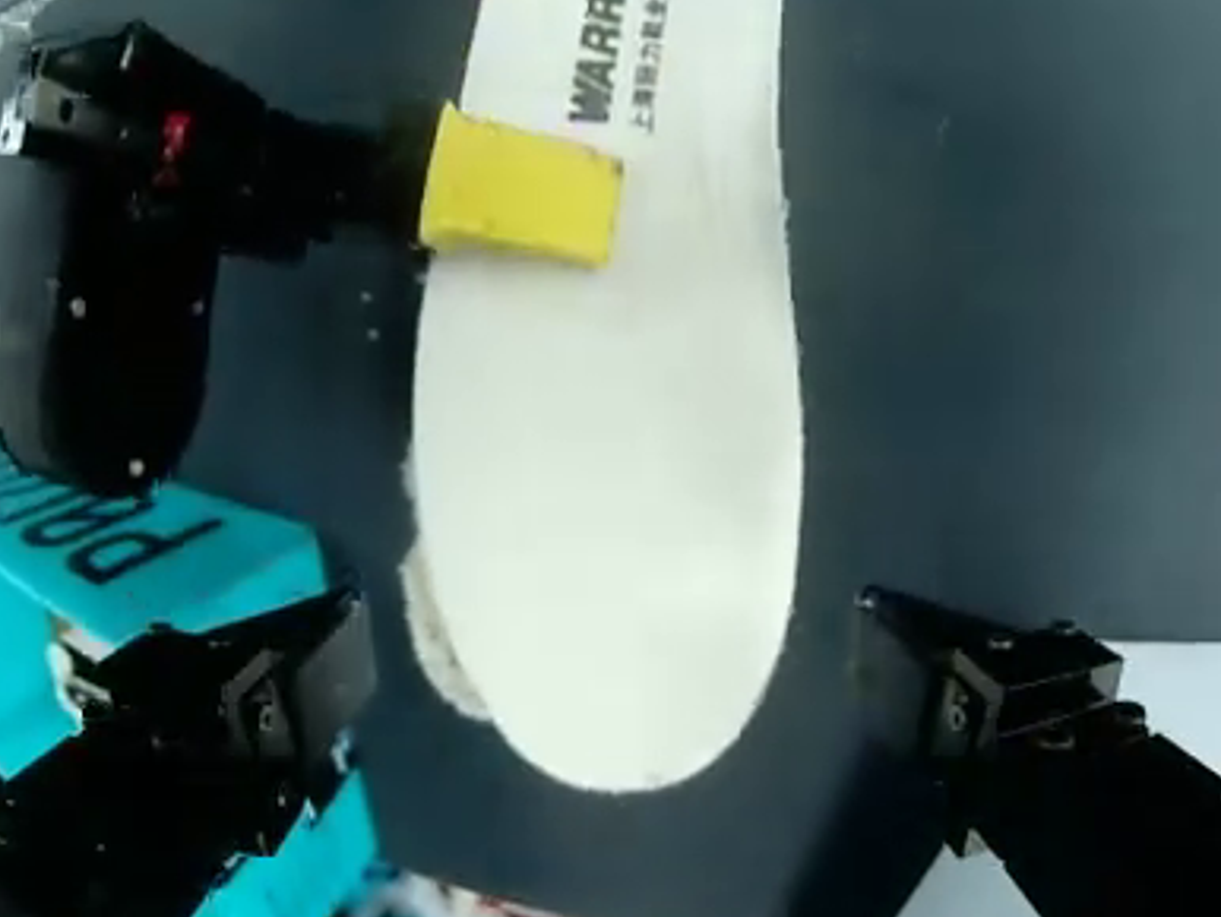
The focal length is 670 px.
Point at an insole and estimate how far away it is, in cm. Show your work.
Pixel: (608, 289)
Edges: (425, 295), (792, 295)
Size in the image = 792 - 425 = 367 px
Real size ~ 7.5 cm
Distance from the camera = focal length * real size / size in the image = 670 * 7.5 / 367 = 13.7 cm
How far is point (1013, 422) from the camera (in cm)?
26.0
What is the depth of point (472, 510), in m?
0.14
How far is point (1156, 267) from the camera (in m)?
0.23
